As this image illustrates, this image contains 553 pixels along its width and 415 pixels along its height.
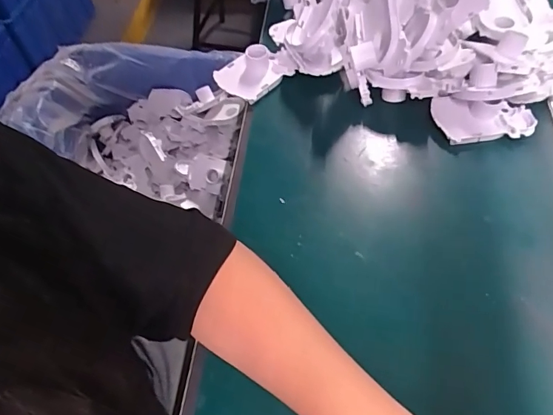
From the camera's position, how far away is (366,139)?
49.3cm

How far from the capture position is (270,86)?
1.740 ft

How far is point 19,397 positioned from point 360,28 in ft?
1.62

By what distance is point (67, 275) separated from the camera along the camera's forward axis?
23.9cm

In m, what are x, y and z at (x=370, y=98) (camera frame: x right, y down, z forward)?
(0.107, -0.123, 0.497)

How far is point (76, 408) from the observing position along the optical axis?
21.7 cm

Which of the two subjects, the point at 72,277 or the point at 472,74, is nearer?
the point at 72,277

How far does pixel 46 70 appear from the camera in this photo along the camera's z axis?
0.74 m

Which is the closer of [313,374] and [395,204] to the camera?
[313,374]

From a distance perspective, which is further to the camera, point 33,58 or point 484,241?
point 33,58

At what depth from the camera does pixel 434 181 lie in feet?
1.48

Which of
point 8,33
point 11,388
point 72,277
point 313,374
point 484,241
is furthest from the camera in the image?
point 8,33

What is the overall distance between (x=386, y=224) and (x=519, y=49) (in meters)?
0.26

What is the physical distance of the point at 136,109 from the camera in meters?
0.87

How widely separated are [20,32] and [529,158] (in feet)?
4.65

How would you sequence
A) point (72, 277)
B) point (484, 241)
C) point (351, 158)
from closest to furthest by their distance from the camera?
point (72, 277) < point (484, 241) < point (351, 158)

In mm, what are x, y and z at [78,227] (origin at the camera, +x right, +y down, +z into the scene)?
(-114, 12, 253)

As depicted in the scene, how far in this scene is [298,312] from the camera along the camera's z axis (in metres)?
0.32

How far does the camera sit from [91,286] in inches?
10.00

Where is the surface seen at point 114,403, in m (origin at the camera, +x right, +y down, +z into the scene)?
(-0.087, 0.104, 0.235)

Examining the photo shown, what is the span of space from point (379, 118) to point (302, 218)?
168 millimetres

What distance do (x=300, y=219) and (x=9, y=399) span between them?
291 millimetres

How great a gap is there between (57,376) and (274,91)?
0.41 metres
